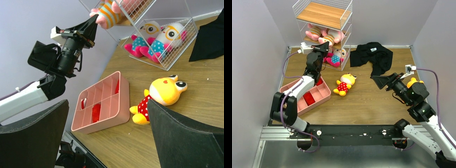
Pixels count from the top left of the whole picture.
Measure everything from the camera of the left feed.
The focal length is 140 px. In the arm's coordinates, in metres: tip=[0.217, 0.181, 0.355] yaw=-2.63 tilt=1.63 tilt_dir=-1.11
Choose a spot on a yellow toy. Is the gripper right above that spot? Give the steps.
Yellow toy: at (164, 94)
Spot straight below the gripper: (202, 166)
Offset right in the image ≈ -0.005 m
Offset up in the image ≈ 0.183 m
Image right, in the arm's axes = (cos(yaw), sin(yaw)) = (cos(-2.63), sin(-2.63)) = (-0.872, -0.490)
Image up, in the arm's axes = (-sin(yaw), cos(yaw)) = (0.490, -0.872)
Move = offset right × image right + offset up × image up = -0.005 × (-0.872, -0.490) + 0.183 × (0.490, -0.872) = (0.094, -0.157) m
New position = tip + move = (0.217, 0.181) + (0.094, -0.157) = (0.311, 0.024) m
Length of the move = √(0.094² + (-0.157)²) = 0.183 m
Lined up (within 0.02 m)? 0.183 ≥ 0.02, so no
